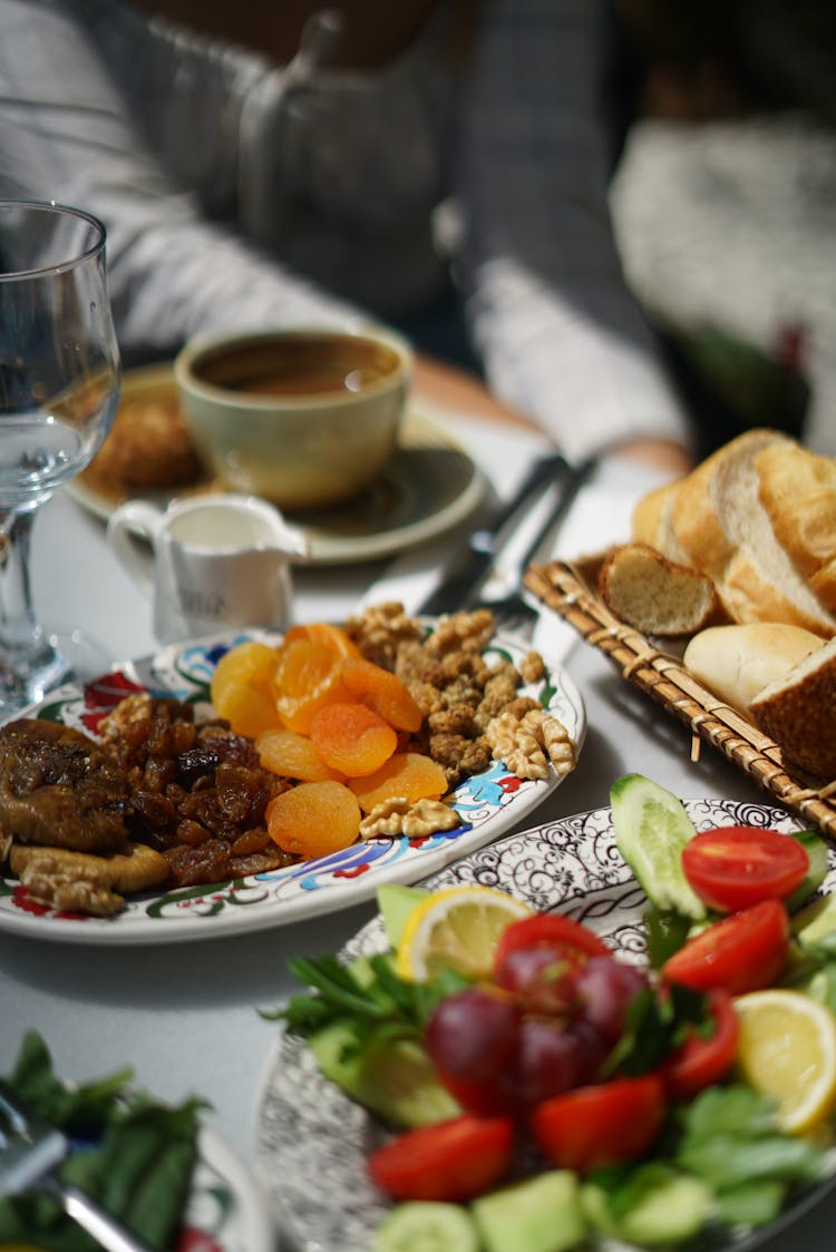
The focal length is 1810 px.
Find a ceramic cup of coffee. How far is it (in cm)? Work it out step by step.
Pixel: (294, 410)
Opposite edges: (184, 412), (405, 404)
Apparent span = sqrt((405 - 184)**2 + (412 - 404)**2) = 221 px
Real span ~ 9.3 cm
Distance from the camera = focal length * real span / apparent span = 1810 * 9.3 / 221 = 76.2 cm
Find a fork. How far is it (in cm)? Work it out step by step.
Pixel: (515, 568)
Opposite edges: (496, 628), (590, 457)
Apparent span = sqrt((590 - 496)**2 + (628 - 457)**2) = 195 px
Real span ~ 7.9 cm
Distance from the camera = focal length * real span / apparent span = 1810 * 7.9 / 195 = 73.3 cm
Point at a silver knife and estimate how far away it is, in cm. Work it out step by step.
Pixel: (496, 532)
Opposite edges: (426, 613), (566, 461)
Apparent span = sqrt((566 - 426)**2 + (613 - 461)**2) = 207 px
Real span ~ 8.5 cm
Distance from the camera = focal length * real span / apparent span = 1810 * 8.5 / 207 = 74.3 cm
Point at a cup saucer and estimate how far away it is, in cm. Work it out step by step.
Pixel: (368, 517)
Opposite edges: (74, 480), (480, 498)
Apparent span = sqrt((480 - 74)**2 + (498 - 480)**2) = 406 px
Real span ~ 17.5 cm
Distance from the camera = focal length * real span / apparent span = 1810 * 17.5 / 406 = 78.0 cm
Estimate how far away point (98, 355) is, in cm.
64.1
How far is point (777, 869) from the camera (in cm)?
53.3
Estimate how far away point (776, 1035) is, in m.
0.496
